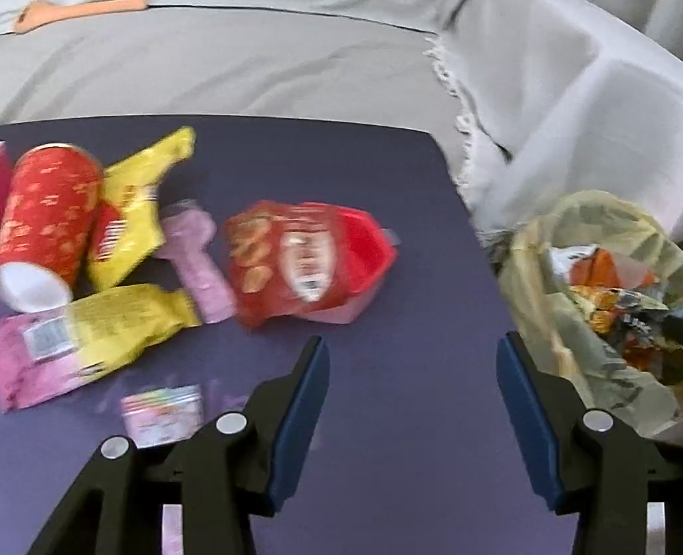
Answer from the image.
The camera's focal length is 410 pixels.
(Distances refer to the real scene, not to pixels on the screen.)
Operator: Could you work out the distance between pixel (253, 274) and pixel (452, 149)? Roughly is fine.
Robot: approximately 34 centimeters
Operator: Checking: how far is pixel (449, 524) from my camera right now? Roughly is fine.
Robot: approximately 16 centimeters
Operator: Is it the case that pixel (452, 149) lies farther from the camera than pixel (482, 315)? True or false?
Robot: true
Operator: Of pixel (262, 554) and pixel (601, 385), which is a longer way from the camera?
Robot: pixel (601, 385)
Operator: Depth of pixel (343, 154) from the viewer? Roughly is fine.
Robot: approximately 34 centimeters
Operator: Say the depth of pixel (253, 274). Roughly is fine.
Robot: approximately 21 centimeters
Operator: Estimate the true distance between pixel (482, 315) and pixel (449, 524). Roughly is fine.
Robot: approximately 13 centimeters
